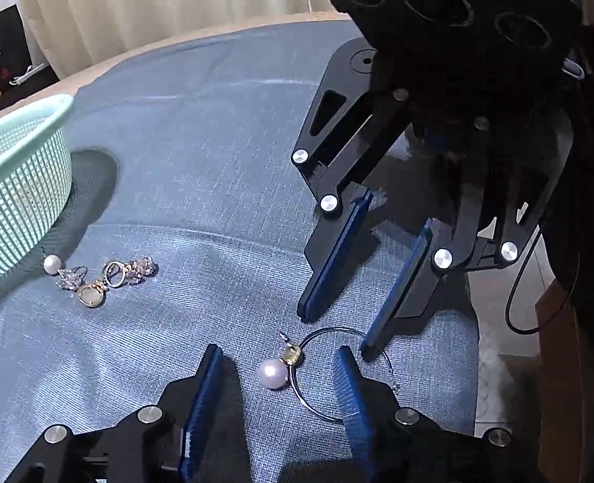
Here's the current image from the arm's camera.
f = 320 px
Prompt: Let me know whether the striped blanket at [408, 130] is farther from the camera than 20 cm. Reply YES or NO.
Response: No striped blanket in view, so I can't say.

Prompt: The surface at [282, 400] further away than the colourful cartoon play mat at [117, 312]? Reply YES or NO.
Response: There isn't a colourful cartoon play mat in this view.

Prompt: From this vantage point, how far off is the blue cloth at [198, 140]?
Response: About 22.4 cm

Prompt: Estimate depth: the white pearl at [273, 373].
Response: About 10.5 cm

